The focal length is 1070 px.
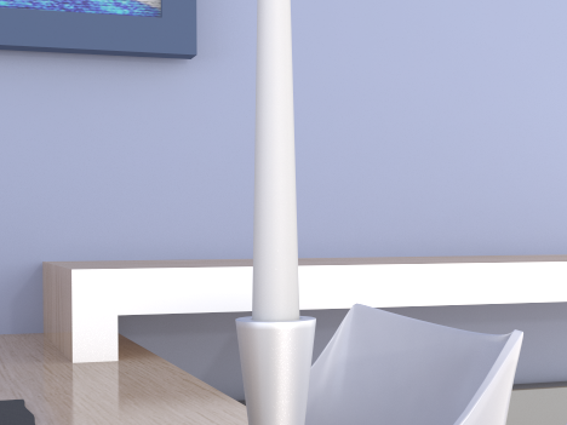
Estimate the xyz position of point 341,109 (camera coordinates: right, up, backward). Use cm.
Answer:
(11, 19, -201)

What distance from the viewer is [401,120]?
2052mm

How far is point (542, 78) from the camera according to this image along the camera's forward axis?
2.14 metres

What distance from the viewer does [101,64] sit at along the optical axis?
1.89 meters

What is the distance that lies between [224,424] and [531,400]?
123 centimetres

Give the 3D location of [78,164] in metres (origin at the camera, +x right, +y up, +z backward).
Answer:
(-0.35, 0.08, -1.87)

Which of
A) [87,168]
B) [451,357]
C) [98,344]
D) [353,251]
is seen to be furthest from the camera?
[353,251]

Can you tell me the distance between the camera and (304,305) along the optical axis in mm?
1503

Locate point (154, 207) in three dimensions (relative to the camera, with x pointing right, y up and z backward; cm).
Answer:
(-23, 1, -191)

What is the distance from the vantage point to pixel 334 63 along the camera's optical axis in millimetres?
2014

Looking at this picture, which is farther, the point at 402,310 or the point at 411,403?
the point at 402,310

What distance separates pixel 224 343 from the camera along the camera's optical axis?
1941mm

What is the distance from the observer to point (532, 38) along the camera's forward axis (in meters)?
2.14

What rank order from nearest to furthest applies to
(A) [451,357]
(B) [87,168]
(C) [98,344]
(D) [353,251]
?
1. (A) [451,357]
2. (C) [98,344]
3. (B) [87,168]
4. (D) [353,251]

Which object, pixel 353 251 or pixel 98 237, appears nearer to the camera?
pixel 98 237

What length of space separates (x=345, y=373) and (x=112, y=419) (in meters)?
0.49

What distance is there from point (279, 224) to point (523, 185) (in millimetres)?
1661

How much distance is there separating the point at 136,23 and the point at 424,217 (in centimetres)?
65

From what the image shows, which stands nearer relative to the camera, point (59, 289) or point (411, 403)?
point (411, 403)

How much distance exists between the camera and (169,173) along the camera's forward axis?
192cm

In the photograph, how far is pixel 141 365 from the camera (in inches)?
54.2

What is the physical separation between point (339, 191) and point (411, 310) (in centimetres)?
27

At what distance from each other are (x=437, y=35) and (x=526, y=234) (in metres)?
0.43
